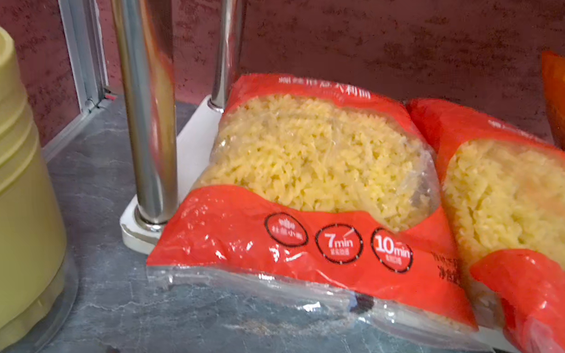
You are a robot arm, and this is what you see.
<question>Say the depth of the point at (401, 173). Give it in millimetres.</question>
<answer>approximately 210 millimetres</answer>
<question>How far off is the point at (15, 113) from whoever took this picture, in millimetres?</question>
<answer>approximately 118 millimetres</answer>
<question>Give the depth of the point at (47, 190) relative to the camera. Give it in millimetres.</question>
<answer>approximately 152 millimetres</answer>
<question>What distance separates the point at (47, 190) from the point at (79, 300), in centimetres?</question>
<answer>approximately 9.1 centimetres</answer>
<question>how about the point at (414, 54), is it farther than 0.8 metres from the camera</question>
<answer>nope</answer>
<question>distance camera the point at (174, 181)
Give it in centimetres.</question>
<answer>approximately 17.7 centimetres</answer>
